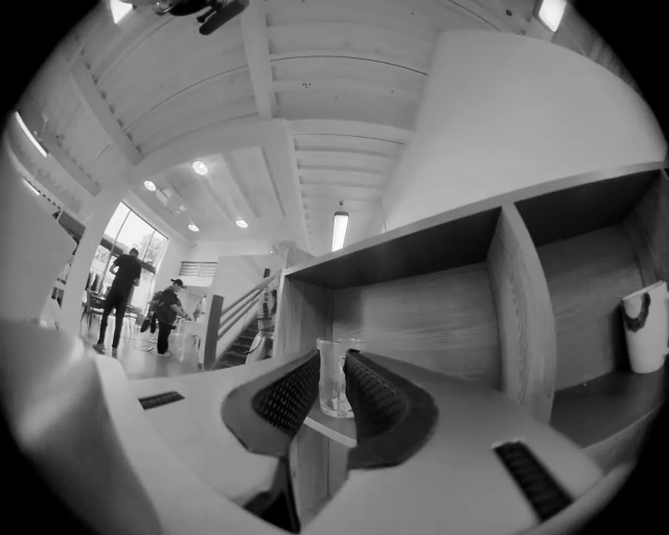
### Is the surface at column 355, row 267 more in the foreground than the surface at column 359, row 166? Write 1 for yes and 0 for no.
1

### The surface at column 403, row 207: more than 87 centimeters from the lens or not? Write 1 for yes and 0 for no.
1

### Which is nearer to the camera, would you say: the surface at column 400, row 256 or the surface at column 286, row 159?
surface at column 400, row 256

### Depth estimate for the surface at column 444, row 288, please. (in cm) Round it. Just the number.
20

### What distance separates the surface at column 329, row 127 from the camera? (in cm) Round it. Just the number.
106

